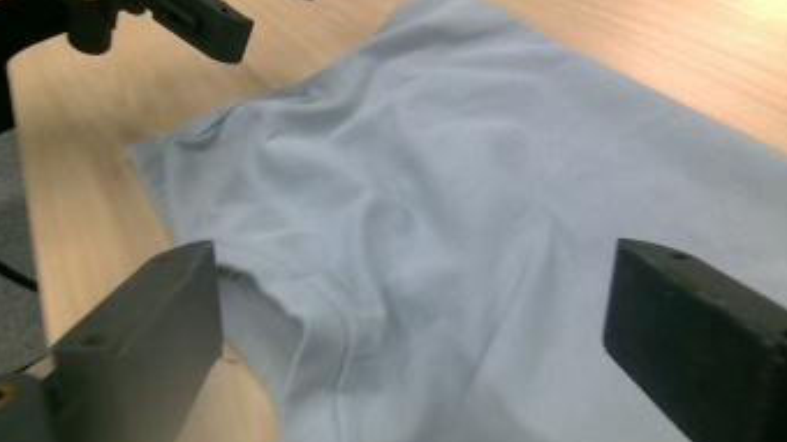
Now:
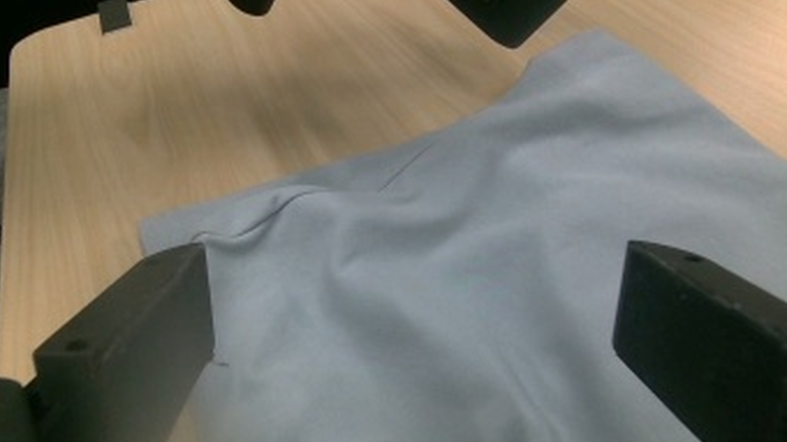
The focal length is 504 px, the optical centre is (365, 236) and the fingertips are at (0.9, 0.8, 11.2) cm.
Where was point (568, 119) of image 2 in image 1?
[422, 38]
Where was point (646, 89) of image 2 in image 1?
[475, 14]
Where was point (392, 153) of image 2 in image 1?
[302, 78]
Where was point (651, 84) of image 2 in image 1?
[478, 11]
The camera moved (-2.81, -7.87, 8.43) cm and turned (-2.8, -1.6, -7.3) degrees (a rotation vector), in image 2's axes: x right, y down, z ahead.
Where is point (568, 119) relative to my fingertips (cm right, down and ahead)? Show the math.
In image 1: (422, 38)
Lens distortion: small
Corrected for the turn = (422, 38) rotated by (2.8, 1.6, 7.3) degrees = (465, 18)
Parallax in x = 465 - 568 = -103 px
Pixels from centre = 465 - 365 = 100 px
Depth = (focal length × move right - pixels from centre × move ahead) / parallax = (504 × (-2.81) - 100 × 8.43) / (-103) = (-1416.24 - 843) / (-103) = -2259.24 / (-103) = 21.9 cm
Right of the camera = (x - centre x) × depth / focal length = (568 - 365) × 21.9 / 504 = 8.8 cm
Down from the camera = (y - centre y) × depth / focal length = (119 - 236) × 21.9 / 504 = -5.1 cm
Offset = (right, down, depth) - fingertips = (8.8, -5.1, 21.9) - (0.9, 0.8, 11.2) = (7.9, -5.9, 10.7) cm
Between the fingers? no
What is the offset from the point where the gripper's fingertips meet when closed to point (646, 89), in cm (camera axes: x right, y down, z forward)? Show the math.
In image 1: (475, 14)
Lens distortion: small
Corrected for the turn = (475, 14) rotated by (2.8, 1.6, 7.3) degrees = (522, 0)
Parallax in x = 522 - 646 = -124 px
Pixels from centre = 522 - 365 = 157 px
Depth = (focal length × move right - pixels from centre × move ahead) / parallax = (504 × (-2.81) - 157 × 8.43) / (-124) = (-1416.24 - 1323.51) / (-124) = -2739.75 / (-124) = 22.1 cm
Right of the camera ≈ 12.4 cm
Down from the camera ≈ -6.6 cm
Offset = (right, down, depth) - fingertips = (12.4, -6.6, 22.1) - (0.9, 0.8, 11.2) = (11.5, -7.4, 10.9) cm
Between the fingers? no
